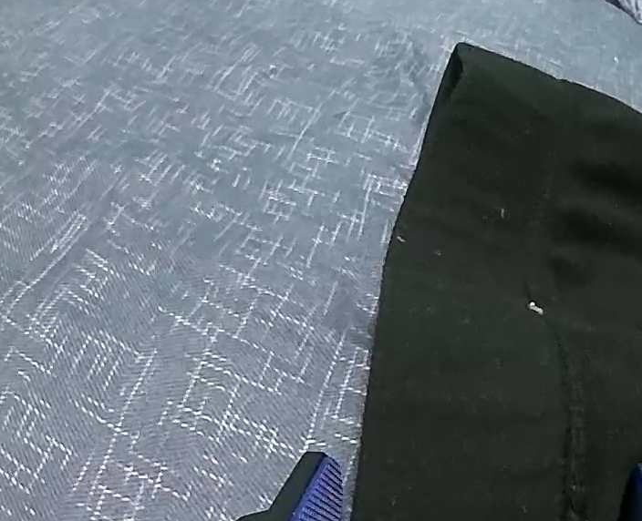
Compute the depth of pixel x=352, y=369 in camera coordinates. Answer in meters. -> about 0.165 m
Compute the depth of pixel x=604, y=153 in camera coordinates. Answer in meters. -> about 0.175 m
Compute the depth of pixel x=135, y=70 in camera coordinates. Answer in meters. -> about 0.269 m
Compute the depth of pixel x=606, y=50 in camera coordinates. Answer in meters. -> about 0.391 m
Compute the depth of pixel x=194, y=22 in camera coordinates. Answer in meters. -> about 0.316 m
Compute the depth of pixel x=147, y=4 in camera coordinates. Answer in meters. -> about 0.330 m
